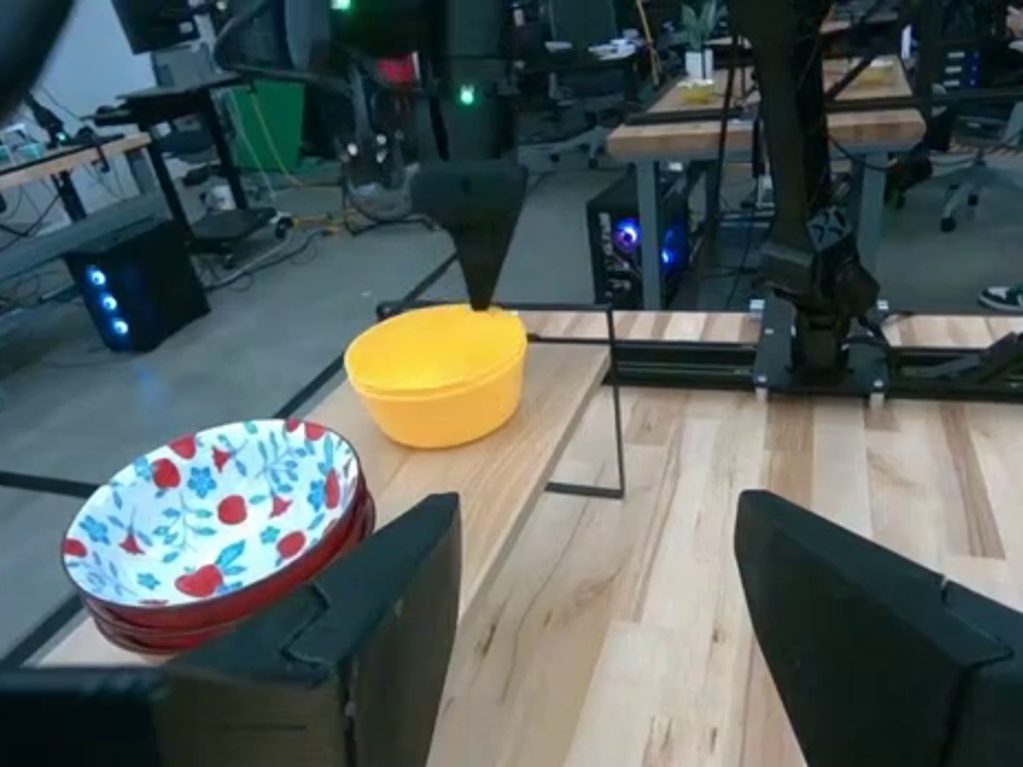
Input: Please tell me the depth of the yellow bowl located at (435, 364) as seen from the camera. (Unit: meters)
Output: Close to 0.487 m.
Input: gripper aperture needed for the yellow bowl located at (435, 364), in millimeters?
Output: Just about 106 mm.
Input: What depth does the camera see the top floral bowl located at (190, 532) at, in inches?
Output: 13.3 in.
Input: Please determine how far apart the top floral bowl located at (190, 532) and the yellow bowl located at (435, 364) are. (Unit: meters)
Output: I get 0.197 m.
